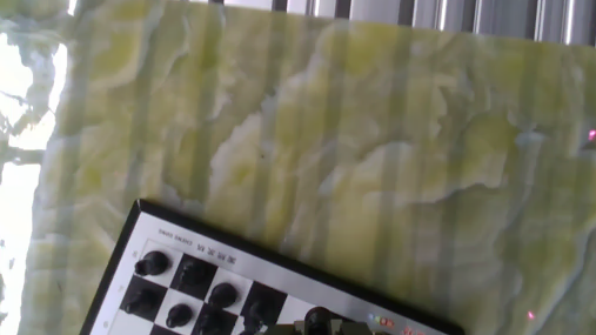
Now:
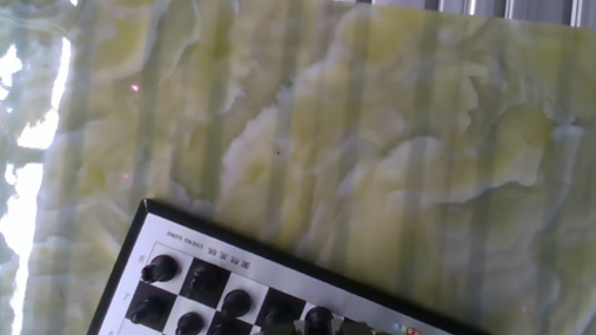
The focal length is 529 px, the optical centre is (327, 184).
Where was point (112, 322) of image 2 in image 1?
[106, 313]
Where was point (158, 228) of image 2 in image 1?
[150, 226]
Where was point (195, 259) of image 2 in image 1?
[185, 254]
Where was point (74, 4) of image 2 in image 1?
[71, 18]
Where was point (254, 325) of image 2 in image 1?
[239, 315]
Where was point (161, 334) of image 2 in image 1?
[153, 324]
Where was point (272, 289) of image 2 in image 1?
[256, 283]
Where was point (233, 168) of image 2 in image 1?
[220, 170]
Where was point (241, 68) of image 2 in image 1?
[228, 78]
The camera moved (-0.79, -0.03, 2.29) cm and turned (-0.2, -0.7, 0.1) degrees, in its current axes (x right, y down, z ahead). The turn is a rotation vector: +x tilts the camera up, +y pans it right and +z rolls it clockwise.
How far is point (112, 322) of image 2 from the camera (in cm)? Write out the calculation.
Match in image 1: (106, 313)
Lens distortion: small
Corrected for the turn = (106, 313) rotated by (0.2, 0.7, -0.1) degrees = (114, 311)
Parallax in y = 311 - 322 = -11 px
Pixels from centre = 311 - 184 = 127 px
Depth = (focal length * move down - pixels from centre * move ahead) / parallax = (529 * (-0.03) - 127 * 2.29) / (-11) = (-15.87 - 290.83) / (-11) = -306.7 / (-11) = 27.9 cm
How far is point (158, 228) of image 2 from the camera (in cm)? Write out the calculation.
Match in image 1: (150, 226)
Lens distortion: small
Corrected for the turn = (150, 226) rotated by (0.2, 0.7, -0.1) degrees = (157, 224)
Parallax in y = 224 - 228 = -4 px, too small to triangulate
Depth ≈ 28.1 cm
